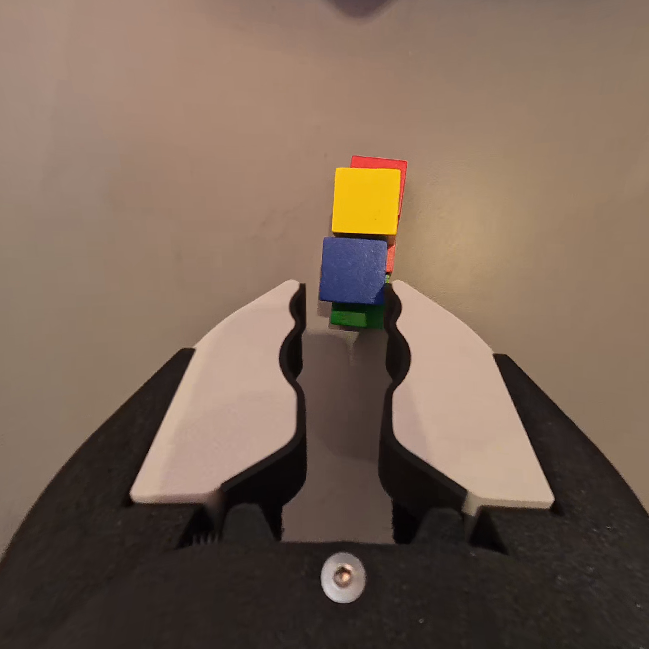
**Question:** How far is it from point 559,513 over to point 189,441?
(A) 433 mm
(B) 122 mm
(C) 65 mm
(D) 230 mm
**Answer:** C

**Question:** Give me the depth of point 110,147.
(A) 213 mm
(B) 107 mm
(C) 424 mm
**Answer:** A

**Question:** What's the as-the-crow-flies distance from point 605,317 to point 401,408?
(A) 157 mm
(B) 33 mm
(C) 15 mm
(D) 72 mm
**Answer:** A

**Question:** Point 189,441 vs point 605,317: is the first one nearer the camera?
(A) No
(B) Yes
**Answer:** B

